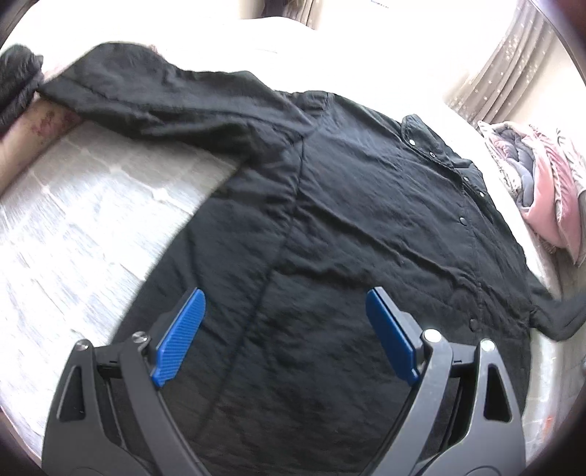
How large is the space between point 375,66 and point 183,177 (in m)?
1.042

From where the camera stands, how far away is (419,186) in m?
0.270

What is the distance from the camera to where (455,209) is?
278 millimetres

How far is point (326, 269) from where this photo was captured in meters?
0.174

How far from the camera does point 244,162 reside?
21.8 cm

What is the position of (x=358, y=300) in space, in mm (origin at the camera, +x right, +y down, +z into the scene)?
(59, 54, 167)

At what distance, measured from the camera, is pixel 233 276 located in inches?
6.13

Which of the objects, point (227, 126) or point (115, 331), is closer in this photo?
point (115, 331)

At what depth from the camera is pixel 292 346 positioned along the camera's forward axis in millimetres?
139

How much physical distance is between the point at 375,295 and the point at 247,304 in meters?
0.087

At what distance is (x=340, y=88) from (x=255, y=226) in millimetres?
412

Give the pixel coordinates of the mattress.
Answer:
(73, 226)

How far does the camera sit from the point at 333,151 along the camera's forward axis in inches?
9.69

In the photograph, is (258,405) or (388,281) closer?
(258,405)

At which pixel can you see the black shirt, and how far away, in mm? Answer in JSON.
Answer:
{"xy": [347, 226], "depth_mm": 199}

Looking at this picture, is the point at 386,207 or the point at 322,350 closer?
the point at 322,350

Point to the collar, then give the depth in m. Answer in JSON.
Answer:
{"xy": [421, 128], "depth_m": 0.349}

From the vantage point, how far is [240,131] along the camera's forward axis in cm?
20.9

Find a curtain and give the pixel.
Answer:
(513, 62)

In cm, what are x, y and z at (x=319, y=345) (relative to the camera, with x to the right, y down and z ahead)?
(2.5, 7.9, 14.2)

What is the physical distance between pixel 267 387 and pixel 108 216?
19.2 cm
